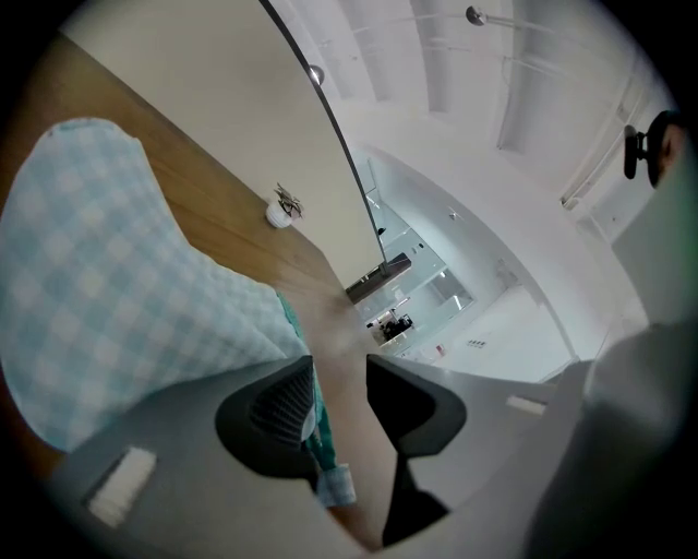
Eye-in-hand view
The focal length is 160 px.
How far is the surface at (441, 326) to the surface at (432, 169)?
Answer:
About 2.73 meters.
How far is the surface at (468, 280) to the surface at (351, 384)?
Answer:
About 3.53 meters.
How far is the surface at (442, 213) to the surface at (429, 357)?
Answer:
About 2.82 meters.
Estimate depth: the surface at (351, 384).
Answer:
It's roughly 0.21 meters from the lens.
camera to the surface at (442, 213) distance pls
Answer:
Approximately 3.06 meters.
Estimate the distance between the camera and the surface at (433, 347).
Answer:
Close to 2.22 meters.
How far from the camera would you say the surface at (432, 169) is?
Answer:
Depth: 1.77 meters.
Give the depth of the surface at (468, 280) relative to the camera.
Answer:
Its depth is about 2.78 meters.
